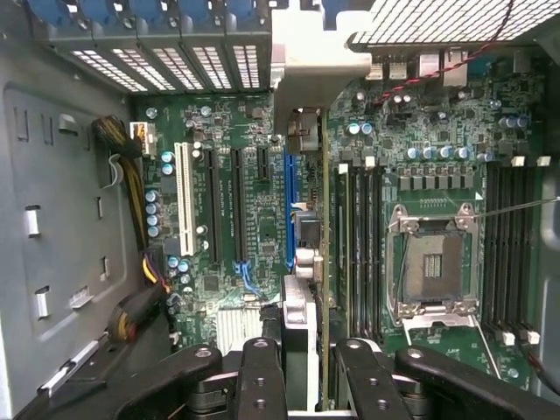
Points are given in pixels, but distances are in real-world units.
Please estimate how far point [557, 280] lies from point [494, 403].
25.9 cm
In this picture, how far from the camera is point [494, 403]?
7.8 cm
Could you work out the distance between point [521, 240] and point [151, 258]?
29.5 cm
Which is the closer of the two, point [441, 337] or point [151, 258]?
Point [151, 258]
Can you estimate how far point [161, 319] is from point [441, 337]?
22.9 cm
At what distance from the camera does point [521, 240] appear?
28.1 cm
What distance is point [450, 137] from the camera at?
27.2 cm
